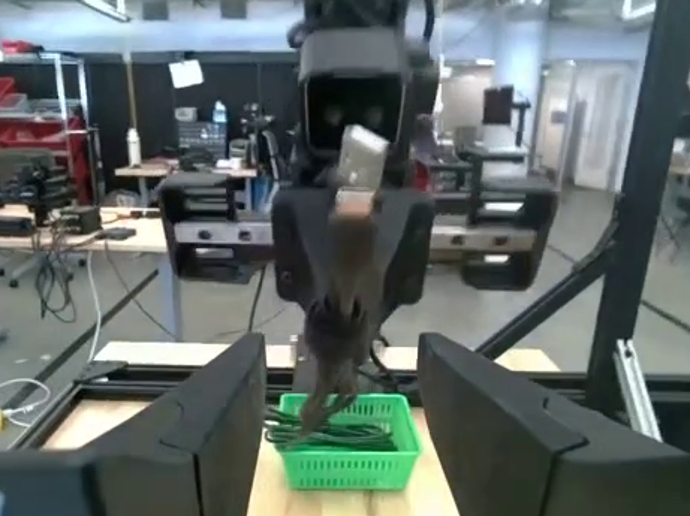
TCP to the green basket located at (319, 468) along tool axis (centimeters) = 30.7
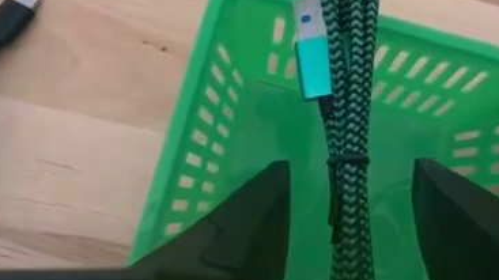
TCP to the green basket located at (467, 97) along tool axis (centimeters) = 5.9
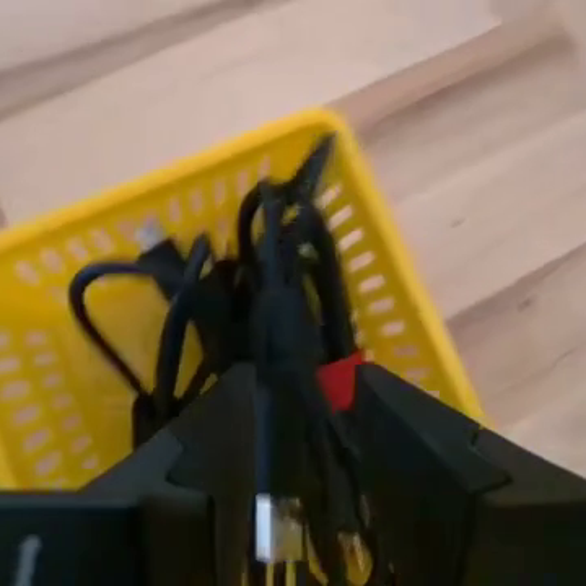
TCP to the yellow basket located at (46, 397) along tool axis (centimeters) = 3.5
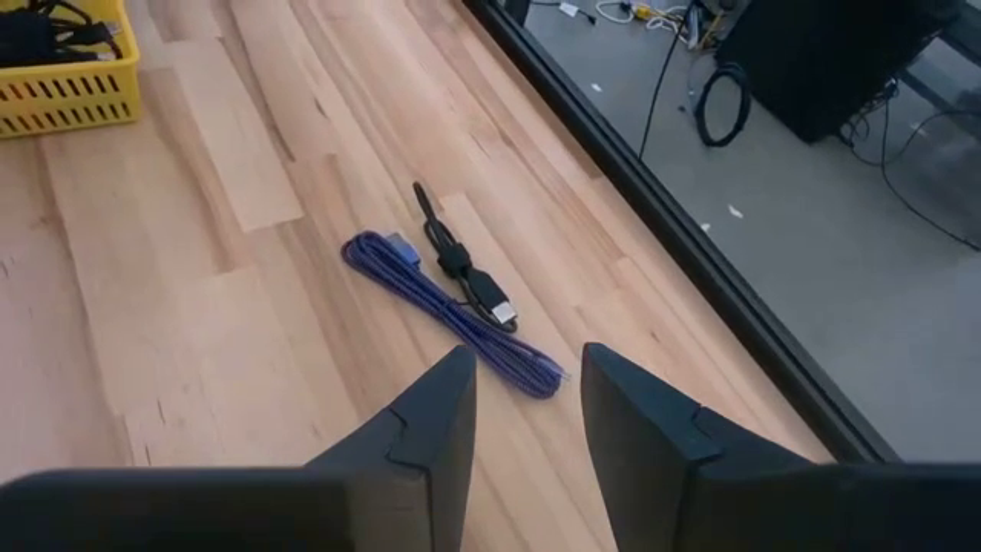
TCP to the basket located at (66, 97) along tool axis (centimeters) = 23.9
